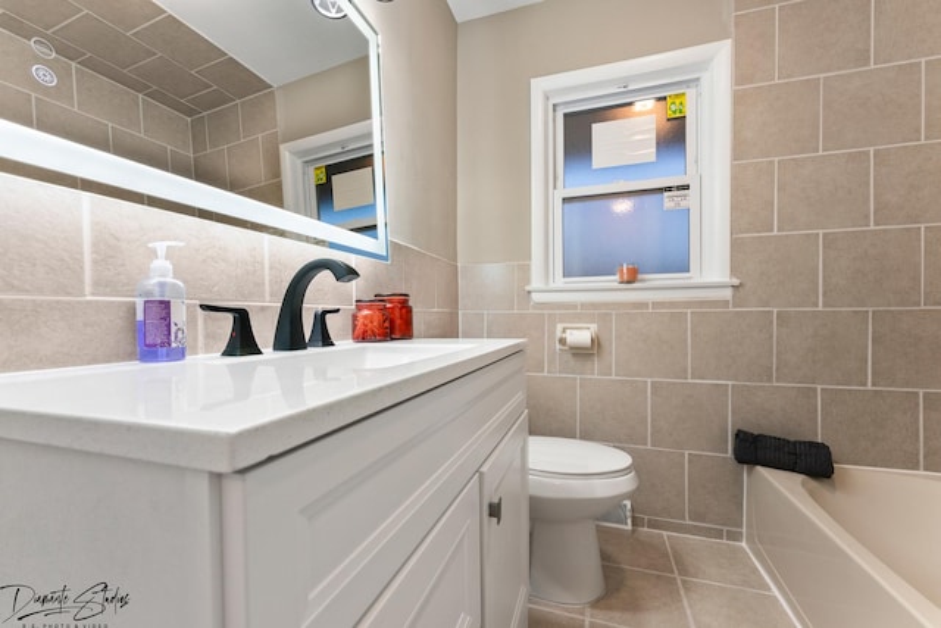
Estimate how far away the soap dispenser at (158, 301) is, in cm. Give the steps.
Opposite edges: (161, 241), (161, 362)
Real span ≈ 19.2 cm
Apparent span = 362 - 241 = 121 px
Focal length ≈ 390 px
Distance from the camera = focal length * real span / apparent span = 390 * 19.2 / 121 = 61.9 cm
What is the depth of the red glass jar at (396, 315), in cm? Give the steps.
Opposite edges: (394, 292), (394, 339)
Real span ≈ 14.2 cm
Apparent span = 339 - 292 = 47 px
Distance from the camera = focal length * real span / apparent span = 390 * 14.2 / 47 = 117.8 cm
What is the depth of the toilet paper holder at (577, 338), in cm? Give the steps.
Opposite edges: (556, 338), (598, 338)
Real span ≈ 18.4 cm
Apparent span = 598 - 556 = 42 px
Distance from the camera = focal length * real span / apparent span = 390 * 18.4 / 42 = 170.9 cm
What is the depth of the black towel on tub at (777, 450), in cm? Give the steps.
Opposite edges: (732, 447), (834, 463)
Real span ≈ 37.4 cm
Apparent span = sqrt((834 - 732)^2 + (463 - 447)^2) = 103 px
Distance from the camera = focal length * real span / apparent span = 390 * 37.4 / 103 = 141.6 cm
